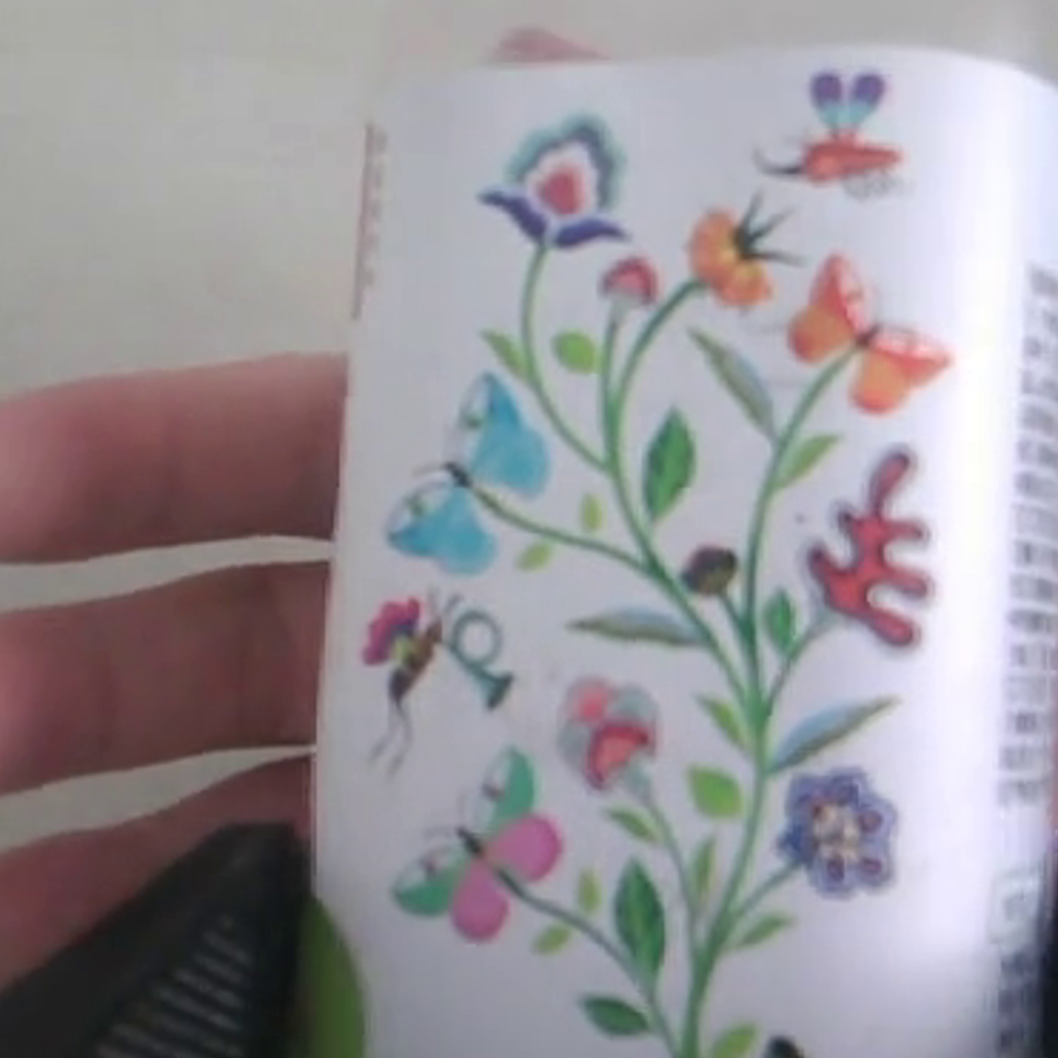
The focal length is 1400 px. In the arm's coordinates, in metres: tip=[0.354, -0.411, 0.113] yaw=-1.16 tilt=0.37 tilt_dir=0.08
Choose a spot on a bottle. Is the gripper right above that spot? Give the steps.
Bottle: at (685, 836)
Going straight down, the gripper lands at: (695, 935)
Error right in the picture ≈ -0.004 m
Error up in the picture ≈ 0.014 m
Picture right, in the arm's axes = (cos(yaw), sin(yaw)) = (cos(-1.16), sin(-1.16)) = (0.399, -0.917)
Picture up, in the arm's axes = (-sin(yaw), cos(yaw)) = (0.917, 0.399)
Move = error right × picture right + error up × picture up = -0.004 × (0.399, -0.917) + 0.014 × (0.917, 0.399) = (0.011, 0.009) m
Goal = tip + move = (0.354, -0.411) + (0.011, 0.009) = (0.365, -0.402) m
Length of the move = √(0.011² + 0.009²) = 0.014 m
Lined up (within 0.02 m)? 0.014 < 0.02, so yes
